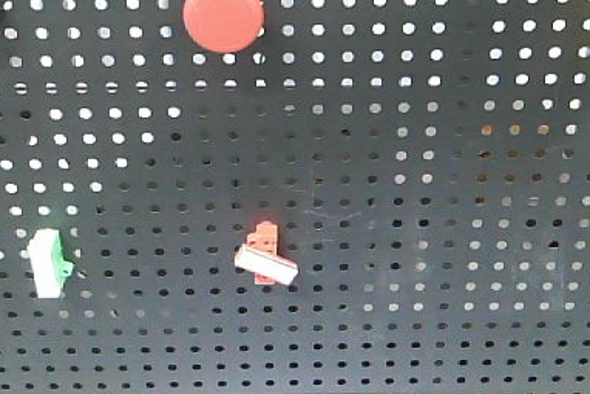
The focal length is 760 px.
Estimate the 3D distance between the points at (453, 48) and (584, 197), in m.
0.13
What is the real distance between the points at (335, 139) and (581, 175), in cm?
14.5
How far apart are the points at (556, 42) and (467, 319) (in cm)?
19.2
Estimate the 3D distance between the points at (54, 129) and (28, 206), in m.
0.06
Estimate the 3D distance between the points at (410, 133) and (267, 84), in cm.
8.5
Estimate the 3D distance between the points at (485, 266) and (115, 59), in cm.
25.4
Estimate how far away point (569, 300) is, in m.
0.48
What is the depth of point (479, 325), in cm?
49.0
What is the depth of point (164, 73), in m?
0.40
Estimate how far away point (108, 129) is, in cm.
41.6
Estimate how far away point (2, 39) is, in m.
0.40
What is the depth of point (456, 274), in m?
0.47
